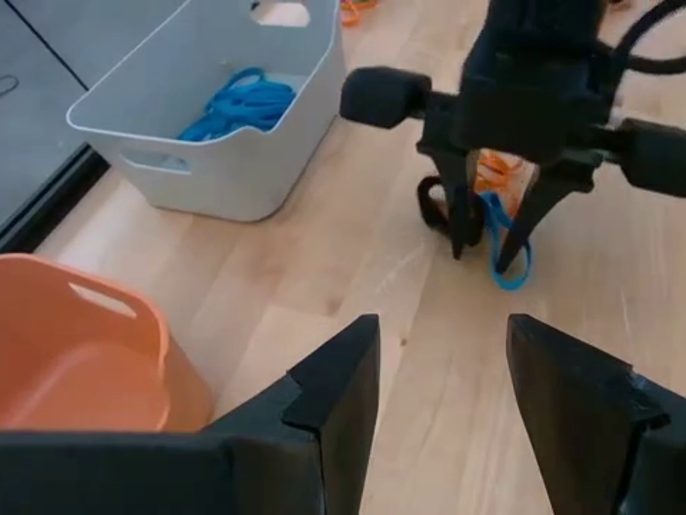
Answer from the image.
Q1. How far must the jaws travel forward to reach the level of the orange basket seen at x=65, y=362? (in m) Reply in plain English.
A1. 0.148 m ahead.

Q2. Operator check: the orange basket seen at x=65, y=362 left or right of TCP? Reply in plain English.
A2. Confirmed: left.

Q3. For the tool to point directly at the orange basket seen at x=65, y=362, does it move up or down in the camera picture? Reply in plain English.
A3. Down in the wrist-cam view.

